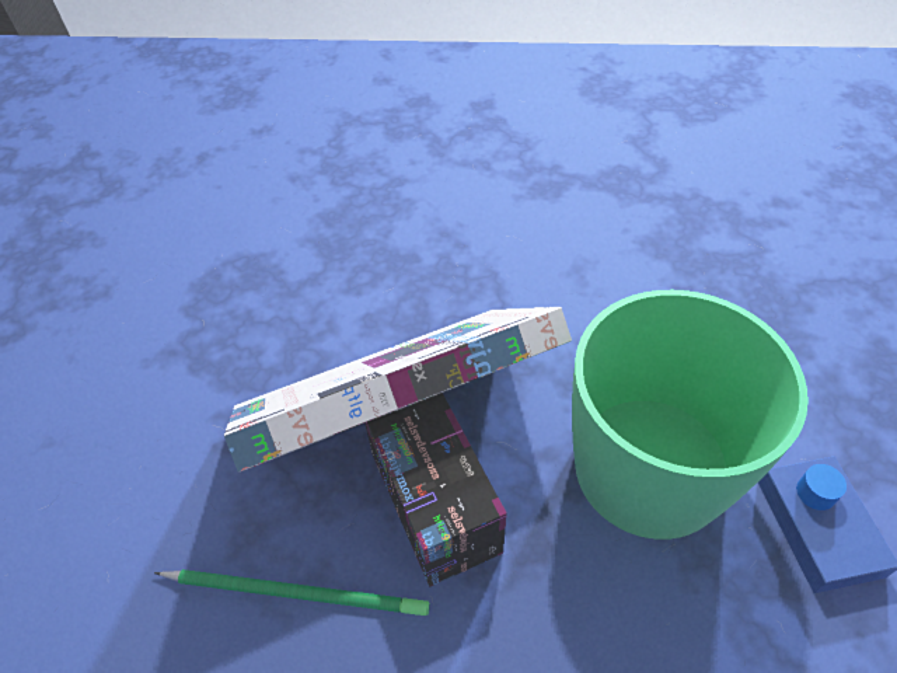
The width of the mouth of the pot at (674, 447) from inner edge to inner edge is 9.7 cm.
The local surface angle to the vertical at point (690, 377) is 8 degrees.
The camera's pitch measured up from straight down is 38 degrees.
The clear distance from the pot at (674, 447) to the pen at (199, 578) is 10.1 cm.
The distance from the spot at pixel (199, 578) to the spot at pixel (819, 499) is 31.9 cm.
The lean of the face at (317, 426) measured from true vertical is 48 degrees.
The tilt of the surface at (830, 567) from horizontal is 0 degrees.
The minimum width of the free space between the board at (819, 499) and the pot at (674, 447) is 1.4 cm.
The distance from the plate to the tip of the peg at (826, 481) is 1.4 cm.
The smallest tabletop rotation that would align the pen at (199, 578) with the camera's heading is 80 degrees.
